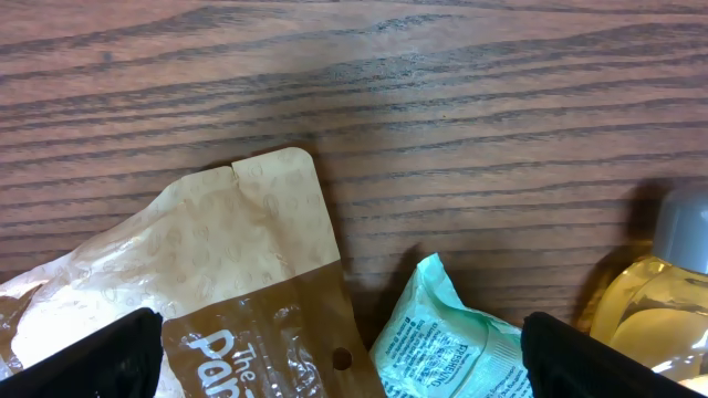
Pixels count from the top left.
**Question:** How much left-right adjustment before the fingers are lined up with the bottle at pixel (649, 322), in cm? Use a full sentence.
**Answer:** The TCP must translate sideways to align with the bottle at pixel (649, 322), by 10.4 cm to the right.

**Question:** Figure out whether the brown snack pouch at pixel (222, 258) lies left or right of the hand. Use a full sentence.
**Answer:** Horizontally, the brown snack pouch at pixel (222, 258) is offset from the gripper to the left.

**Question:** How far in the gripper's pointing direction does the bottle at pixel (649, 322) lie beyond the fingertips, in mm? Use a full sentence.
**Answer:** Counting only the direction the gripper points, the bottle at pixel (649, 322) is ahead of the jaw tips by 23 mm.

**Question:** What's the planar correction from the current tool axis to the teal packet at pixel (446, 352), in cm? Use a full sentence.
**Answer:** Aligning the claw with the teal packet at pixel (446, 352) in the tool frame takes 3.3 cm to the right and 2.7 cm down.

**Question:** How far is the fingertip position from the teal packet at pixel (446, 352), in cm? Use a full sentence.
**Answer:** Distance from the claw tips to the teal packet at pixel (446, 352) is estimated at 4.6 cm.

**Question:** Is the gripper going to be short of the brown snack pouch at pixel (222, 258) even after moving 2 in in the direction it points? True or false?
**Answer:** false

